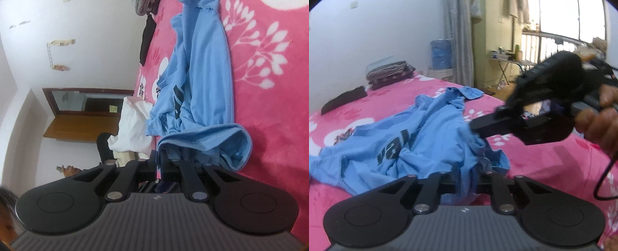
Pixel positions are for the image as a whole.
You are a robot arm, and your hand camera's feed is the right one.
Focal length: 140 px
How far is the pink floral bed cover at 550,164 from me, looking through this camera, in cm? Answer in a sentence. The estimated depth of the pink floral bed cover at 550,164 from the camera is 23.4 centimetres.
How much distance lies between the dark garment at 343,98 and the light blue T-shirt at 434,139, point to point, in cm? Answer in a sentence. Measured in 3D, the distance from the dark garment at 343,98 to the light blue T-shirt at 434,139 is 68.0 centimetres.
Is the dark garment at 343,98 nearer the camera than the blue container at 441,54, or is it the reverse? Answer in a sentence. Between the dark garment at 343,98 and the blue container at 441,54, the lens is nearest to the dark garment.
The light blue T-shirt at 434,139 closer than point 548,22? yes
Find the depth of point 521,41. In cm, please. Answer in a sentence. Point 521,41 is at a depth of 203.2 centimetres.
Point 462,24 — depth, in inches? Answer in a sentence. The camera sees point 462,24 at a depth of 52.5 inches.
